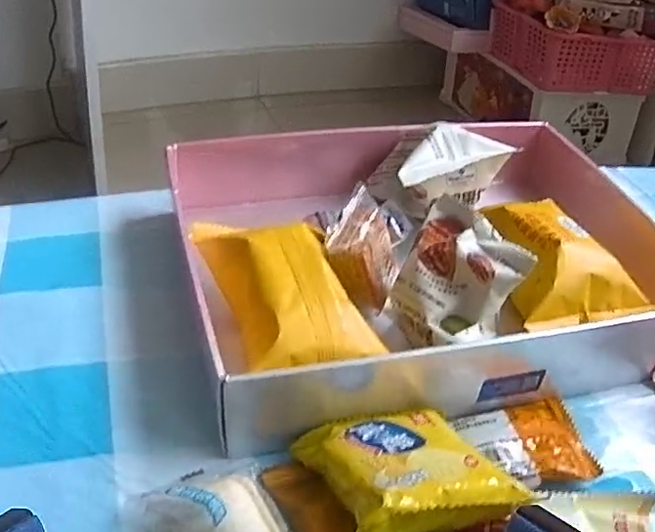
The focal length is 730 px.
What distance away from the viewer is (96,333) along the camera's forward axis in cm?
33.4

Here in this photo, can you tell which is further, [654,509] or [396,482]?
[654,509]

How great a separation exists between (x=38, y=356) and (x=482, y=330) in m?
0.203

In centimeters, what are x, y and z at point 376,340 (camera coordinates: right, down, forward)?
(2.0, 3.1, 30.4)

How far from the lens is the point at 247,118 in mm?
1291

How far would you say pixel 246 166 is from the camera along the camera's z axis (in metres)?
0.425

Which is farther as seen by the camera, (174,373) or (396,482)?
(174,373)

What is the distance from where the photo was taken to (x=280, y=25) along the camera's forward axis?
132.8 centimetres

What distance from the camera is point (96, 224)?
411mm

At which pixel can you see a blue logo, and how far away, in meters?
(386, 437), 0.260 meters

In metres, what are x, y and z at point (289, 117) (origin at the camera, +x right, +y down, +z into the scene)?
(-0.067, -0.272, 1.315)

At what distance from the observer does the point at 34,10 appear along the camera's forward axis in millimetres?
1089

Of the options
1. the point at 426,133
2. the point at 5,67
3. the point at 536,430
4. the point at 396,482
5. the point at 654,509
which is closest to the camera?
the point at 396,482

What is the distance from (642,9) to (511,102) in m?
0.298

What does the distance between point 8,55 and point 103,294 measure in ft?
3.091

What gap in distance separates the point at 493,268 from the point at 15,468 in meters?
0.215

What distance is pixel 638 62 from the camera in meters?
1.122

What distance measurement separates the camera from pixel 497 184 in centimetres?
47.9
